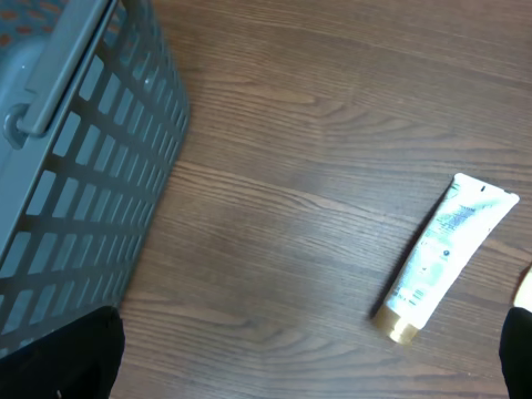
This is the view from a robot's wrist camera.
Would the hand remain short of the grey plastic lattice basket at (70, 98) following a 8 in forward move along its axis? (Y/N)
=> N
Determine the lateral and vertical displacement of the end effector required to align it with the grey plastic lattice basket at (70, 98) in the tool frame. (in inches)
=> 5.0 in left, 1.5 in up
Are my fingertips within 20 in of the tube at (477, 204)? (Y/N)
=> Y
